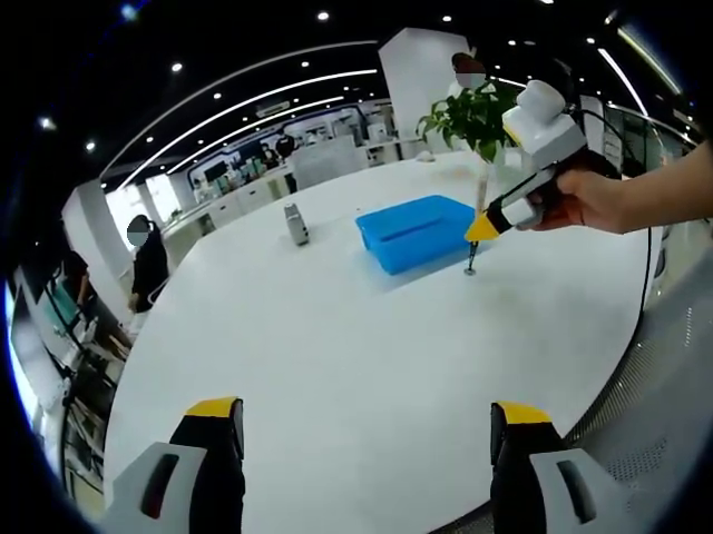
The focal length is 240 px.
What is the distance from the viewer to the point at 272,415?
0.638ft

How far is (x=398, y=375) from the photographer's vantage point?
0.206 m

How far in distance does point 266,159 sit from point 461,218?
528.4 cm

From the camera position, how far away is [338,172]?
1.497 meters

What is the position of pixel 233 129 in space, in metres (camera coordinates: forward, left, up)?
(3.643, 2.959, 3.456)

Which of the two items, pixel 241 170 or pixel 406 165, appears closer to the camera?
pixel 406 165

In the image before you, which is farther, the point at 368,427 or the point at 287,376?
the point at 287,376

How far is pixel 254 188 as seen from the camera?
2.163 metres

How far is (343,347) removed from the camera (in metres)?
0.247

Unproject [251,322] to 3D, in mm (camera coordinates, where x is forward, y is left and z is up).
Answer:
(317, 175, -52)

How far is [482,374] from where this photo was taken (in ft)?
0.600

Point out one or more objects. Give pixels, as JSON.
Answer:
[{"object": "container", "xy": [414, 230]}]

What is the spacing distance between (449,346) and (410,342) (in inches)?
1.58

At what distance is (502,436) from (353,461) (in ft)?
0.432

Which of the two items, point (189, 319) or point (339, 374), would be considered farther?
point (189, 319)

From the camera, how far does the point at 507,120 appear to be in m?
0.148

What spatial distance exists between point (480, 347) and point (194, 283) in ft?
2.118

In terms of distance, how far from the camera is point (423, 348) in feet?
0.729
